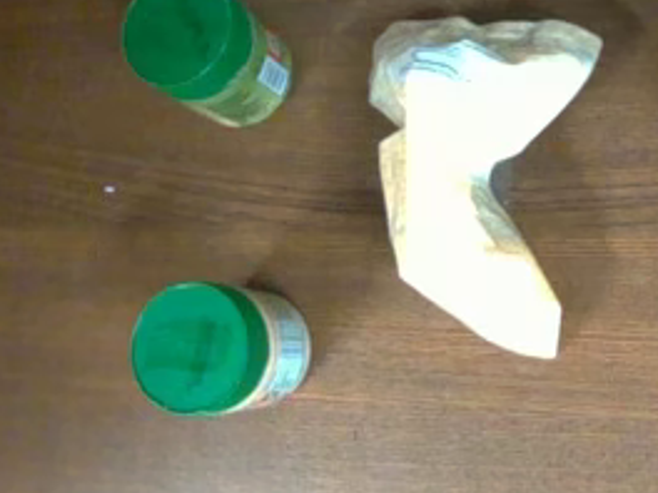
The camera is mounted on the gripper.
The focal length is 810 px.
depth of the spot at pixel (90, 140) Approximately 55.7 centimetres.
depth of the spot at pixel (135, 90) Approximately 54.9 centimetres.
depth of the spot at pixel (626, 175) Approximately 42.5 centimetres.
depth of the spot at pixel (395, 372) Approximately 46.0 centimetres.
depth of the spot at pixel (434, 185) Approximately 40.3 centimetres.
